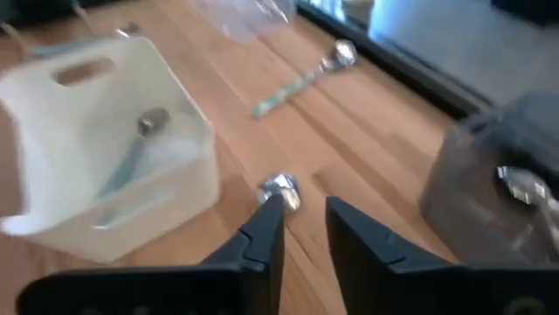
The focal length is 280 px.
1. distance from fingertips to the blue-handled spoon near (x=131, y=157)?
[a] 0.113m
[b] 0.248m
[b]
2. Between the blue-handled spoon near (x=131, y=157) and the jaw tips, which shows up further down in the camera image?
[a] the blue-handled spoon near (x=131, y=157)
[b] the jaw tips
[b]
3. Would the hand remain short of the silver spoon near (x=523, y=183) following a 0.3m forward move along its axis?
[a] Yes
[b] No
[b]
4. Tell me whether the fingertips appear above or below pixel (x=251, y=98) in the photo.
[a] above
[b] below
[b]
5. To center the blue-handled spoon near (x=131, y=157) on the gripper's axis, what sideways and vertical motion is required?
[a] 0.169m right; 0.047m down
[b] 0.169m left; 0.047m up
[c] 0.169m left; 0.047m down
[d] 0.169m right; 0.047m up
[c]
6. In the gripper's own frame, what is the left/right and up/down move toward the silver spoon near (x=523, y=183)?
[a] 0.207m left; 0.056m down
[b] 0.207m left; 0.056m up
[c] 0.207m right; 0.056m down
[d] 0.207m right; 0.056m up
[c]
